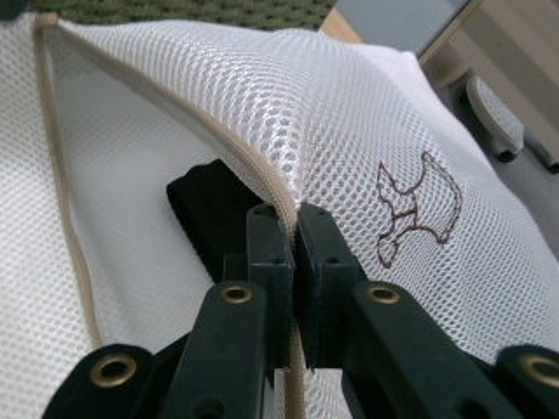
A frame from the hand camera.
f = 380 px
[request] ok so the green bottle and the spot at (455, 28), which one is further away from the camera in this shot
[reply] not visible
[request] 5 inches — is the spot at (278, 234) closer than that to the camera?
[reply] yes
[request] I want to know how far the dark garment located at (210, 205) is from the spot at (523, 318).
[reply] ~7.9 inches
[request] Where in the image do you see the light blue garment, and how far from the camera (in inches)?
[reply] light blue garment not found
